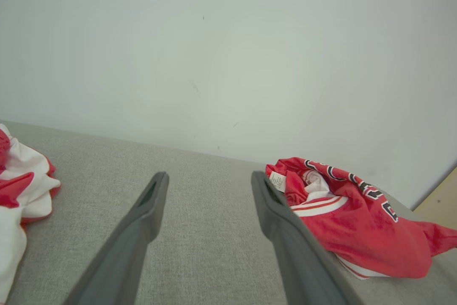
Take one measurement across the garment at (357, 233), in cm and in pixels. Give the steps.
Actual size ≈ 9.6 cm
Endpoints: (342, 264), (379, 190)
Size in pixels = √((379 − 342)² + (264 − 190)²) = 83 px
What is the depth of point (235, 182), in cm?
31.9
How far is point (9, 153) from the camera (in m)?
0.178
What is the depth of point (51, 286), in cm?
13.8
